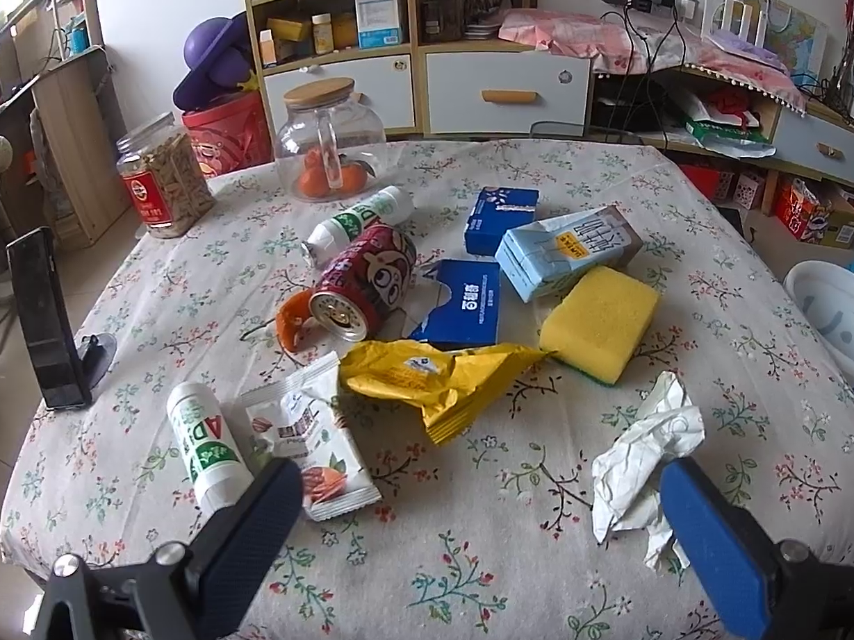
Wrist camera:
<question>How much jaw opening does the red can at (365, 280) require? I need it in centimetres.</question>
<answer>around 5.6 cm</answer>
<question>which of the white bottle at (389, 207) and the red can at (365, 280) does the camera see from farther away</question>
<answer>the white bottle</answer>
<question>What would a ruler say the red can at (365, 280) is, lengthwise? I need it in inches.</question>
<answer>around 3.7 in</answer>
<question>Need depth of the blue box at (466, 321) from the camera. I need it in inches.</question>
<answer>around 11.7 in</answer>
